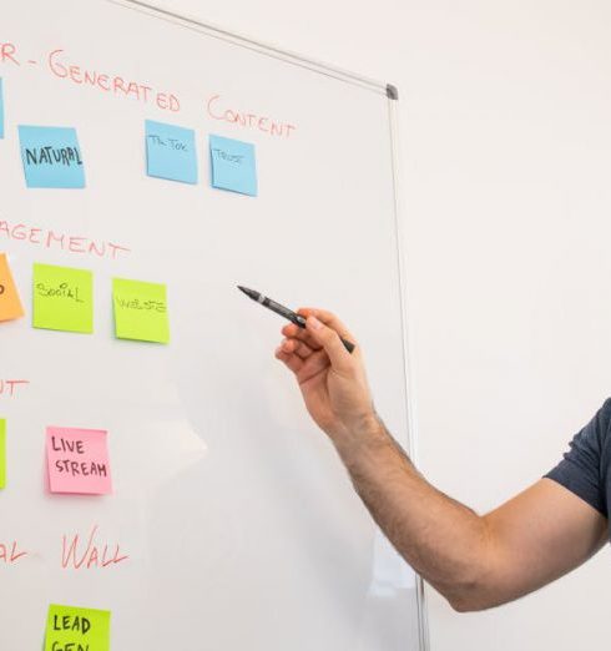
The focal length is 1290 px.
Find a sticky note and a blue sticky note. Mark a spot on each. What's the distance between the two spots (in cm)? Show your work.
Sticky note: at (62, 298), depth ≈ 146.4 cm
Blue sticky note: at (51, 157), depth ≈ 148.7 cm
Gap across the image ≈ 16.4 cm
Depth gap = 148.7 - 146.4 = 2.3 cm
Straight-line distance = sqrt(gap across the image^2 + depth gap^2) = sqrt(16.4^2 + 2.3^2) = 16.6 cm
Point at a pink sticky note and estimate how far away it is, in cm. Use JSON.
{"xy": [77, 460], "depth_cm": 143.9}
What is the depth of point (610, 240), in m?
2.100
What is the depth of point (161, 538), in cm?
147.9
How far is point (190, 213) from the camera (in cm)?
158.2
